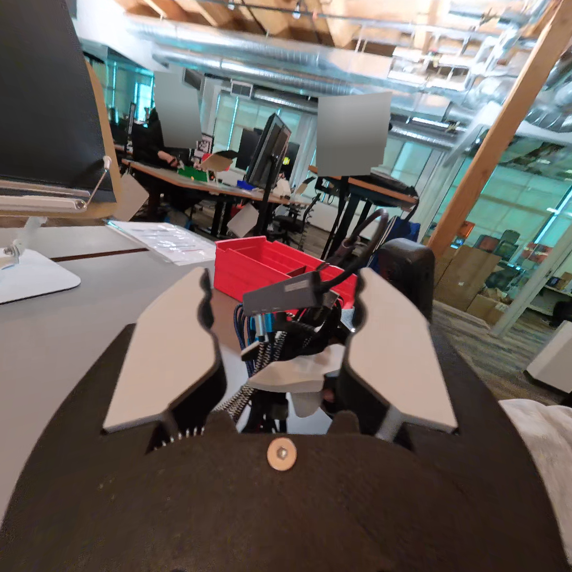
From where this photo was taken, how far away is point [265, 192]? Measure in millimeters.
I'd estimate 1320 mm.
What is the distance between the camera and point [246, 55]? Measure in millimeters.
Depth: 4499 mm.
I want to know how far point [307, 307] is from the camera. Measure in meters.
0.156 m or so.
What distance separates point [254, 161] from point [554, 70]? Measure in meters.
~2.960 m
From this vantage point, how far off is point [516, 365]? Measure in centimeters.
Depth: 270.1 cm.
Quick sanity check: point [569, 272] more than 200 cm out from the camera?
Yes
